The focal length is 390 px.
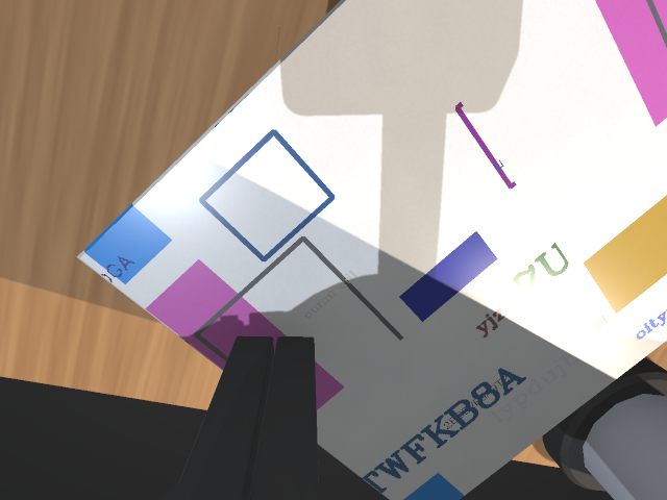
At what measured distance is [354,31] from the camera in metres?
0.090

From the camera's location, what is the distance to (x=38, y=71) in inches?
5.90

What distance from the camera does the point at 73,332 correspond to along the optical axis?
18.4 cm

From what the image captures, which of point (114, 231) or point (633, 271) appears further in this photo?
point (633, 271)

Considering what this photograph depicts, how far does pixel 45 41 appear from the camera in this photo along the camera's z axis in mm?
147

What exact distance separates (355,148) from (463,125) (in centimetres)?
2.9

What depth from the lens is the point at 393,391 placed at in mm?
125

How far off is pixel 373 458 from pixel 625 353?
3.70 inches

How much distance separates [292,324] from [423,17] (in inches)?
3.35

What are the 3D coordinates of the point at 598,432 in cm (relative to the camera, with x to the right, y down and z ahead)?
(15.2, 10.5, 22.4)

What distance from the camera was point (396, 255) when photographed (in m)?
0.110

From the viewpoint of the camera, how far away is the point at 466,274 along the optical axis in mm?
115

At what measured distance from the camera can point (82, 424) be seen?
1113mm

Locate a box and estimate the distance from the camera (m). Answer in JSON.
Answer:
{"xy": [427, 225], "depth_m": 0.109}

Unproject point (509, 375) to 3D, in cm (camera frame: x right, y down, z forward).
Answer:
(5.8, 4.2, 13.0)

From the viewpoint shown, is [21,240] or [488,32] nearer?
[488,32]

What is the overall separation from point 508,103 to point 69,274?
186 millimetres

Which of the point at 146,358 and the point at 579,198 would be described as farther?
the point at 146,358
